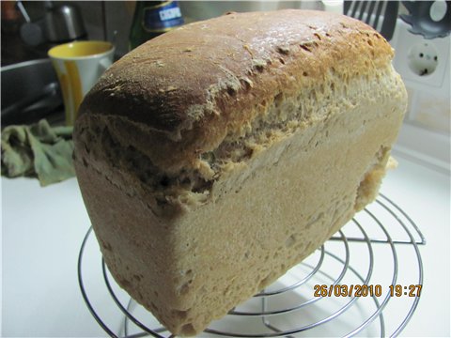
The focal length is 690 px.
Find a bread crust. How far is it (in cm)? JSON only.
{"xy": [225, 77], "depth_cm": 44.6}
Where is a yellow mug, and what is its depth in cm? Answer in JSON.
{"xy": [79, 70], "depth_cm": 75.4}
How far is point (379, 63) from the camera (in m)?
0.53
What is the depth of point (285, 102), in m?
0.47
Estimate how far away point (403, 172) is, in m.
0.73
